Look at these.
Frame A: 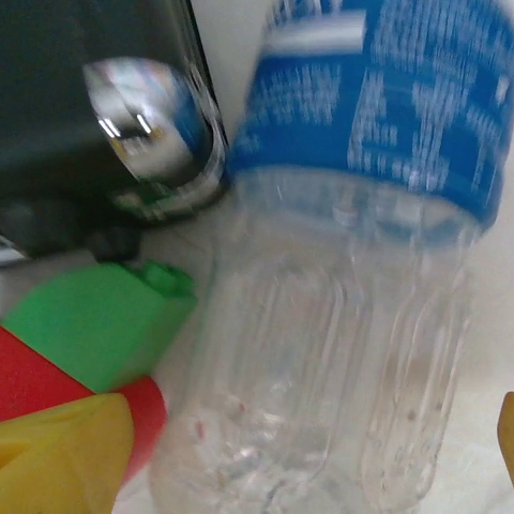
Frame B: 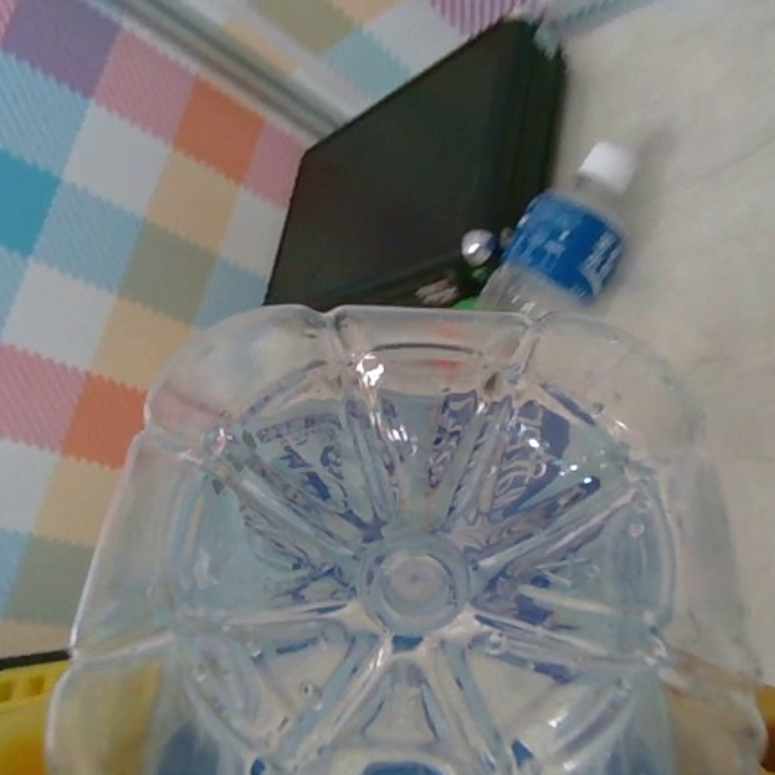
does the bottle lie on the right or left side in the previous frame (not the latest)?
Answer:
right
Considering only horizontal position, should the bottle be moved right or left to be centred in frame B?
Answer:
left
